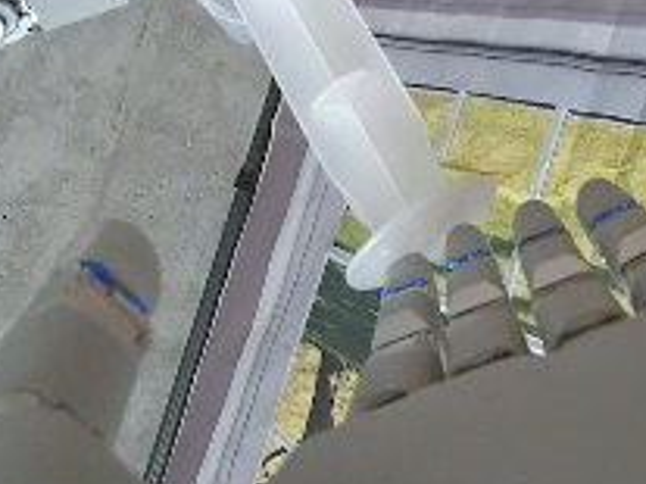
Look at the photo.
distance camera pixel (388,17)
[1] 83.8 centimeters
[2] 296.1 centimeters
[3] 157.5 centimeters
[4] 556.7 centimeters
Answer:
1
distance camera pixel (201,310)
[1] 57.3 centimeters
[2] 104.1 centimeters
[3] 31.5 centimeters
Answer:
2
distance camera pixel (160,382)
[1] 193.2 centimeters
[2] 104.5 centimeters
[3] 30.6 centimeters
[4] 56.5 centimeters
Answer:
2
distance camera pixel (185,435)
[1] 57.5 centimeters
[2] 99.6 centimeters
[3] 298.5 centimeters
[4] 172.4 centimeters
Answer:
2
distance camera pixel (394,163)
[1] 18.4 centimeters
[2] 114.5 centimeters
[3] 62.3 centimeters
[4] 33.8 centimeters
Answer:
1
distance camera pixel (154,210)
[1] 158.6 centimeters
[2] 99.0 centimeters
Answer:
2
